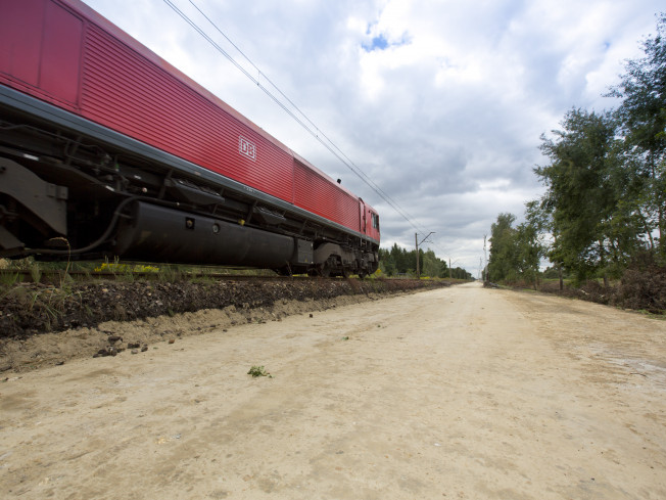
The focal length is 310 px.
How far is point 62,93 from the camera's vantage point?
131 inches

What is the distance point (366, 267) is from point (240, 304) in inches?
379

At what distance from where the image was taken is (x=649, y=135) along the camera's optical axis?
9.61 m

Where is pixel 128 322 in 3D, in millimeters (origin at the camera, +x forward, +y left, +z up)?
(3244, 2199, -775)

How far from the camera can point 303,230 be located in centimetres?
921

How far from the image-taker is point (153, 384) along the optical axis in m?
2.00

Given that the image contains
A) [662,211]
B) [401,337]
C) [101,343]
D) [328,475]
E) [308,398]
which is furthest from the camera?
[662,211]

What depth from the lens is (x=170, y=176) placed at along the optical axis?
465 cm

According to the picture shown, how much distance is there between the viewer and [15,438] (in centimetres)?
131

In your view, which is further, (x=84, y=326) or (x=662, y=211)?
(x=662, y=211)

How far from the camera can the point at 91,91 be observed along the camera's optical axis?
3.65 metres

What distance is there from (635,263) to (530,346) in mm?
11342

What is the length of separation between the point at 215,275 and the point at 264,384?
6336 millimetres

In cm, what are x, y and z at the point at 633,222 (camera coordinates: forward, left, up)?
(1084, -986, 91)

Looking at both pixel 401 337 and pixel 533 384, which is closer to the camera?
pixel 533 384

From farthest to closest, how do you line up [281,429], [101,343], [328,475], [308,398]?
[101,343]
[308,398]
[281,429]
[328,475]

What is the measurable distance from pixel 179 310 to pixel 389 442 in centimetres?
338

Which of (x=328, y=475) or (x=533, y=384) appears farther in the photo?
(x=533, y=384)

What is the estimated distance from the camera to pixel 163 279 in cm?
426

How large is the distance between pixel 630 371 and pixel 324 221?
7720 millimetres

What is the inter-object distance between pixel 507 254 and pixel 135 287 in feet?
145

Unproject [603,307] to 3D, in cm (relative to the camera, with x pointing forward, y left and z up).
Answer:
(1166, -956, -203)

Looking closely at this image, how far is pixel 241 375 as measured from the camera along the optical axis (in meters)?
2.24
